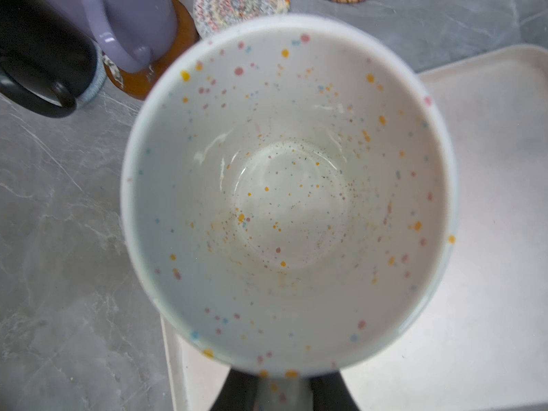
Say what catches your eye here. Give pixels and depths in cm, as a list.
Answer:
- lavender mug (133, 28): 20.2 cm

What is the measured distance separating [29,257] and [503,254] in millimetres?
474

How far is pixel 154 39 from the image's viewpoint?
0.225 metres

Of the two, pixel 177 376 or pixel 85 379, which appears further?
pixel 85 379

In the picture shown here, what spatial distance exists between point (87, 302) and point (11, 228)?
13.2 centimetres

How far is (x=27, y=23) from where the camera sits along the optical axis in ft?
0.666

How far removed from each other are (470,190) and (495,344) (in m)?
0.116

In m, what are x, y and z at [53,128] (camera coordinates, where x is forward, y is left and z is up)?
(0.281, 0.258, 0.085)

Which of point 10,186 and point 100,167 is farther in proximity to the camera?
point 10,186

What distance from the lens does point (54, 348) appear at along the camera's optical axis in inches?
10.25

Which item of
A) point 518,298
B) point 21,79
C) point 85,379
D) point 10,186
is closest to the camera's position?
point 518,298

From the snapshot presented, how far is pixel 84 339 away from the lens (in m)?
0.254

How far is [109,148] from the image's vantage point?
0.265m

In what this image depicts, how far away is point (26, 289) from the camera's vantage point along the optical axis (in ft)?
0.894

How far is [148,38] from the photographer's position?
21.8 centimetres

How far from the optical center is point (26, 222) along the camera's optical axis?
0.279 meters

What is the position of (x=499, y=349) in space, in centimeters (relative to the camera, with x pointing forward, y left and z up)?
(17.8, -18.0, -10.7)

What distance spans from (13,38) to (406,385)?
0.424 m
